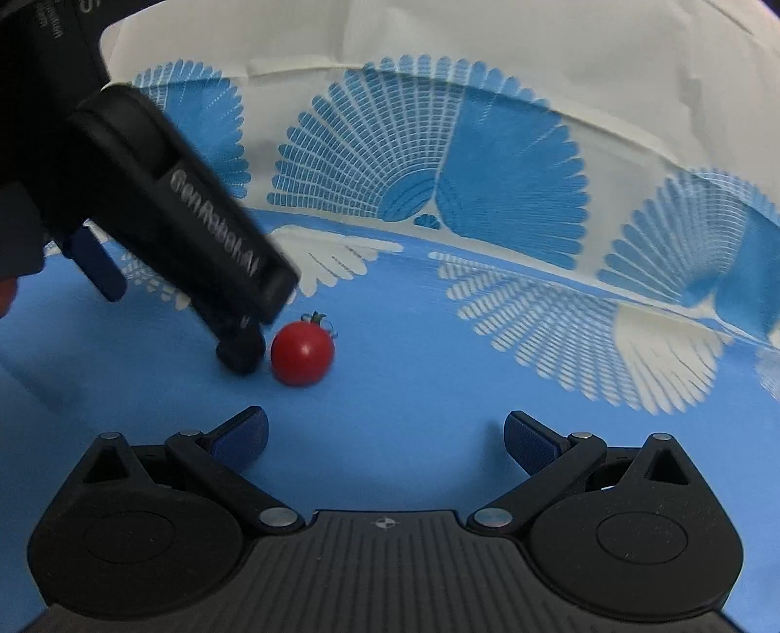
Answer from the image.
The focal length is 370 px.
Question: Could you check which is nearer to the camera, the cherry tomato located at 302,348 or the blue fan-patterned sheet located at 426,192?
Answer: cherry tomato

Question: Width of the cherry tomato located at 302,348 please. Give it in cm. Just the number.
Answer: 3.2

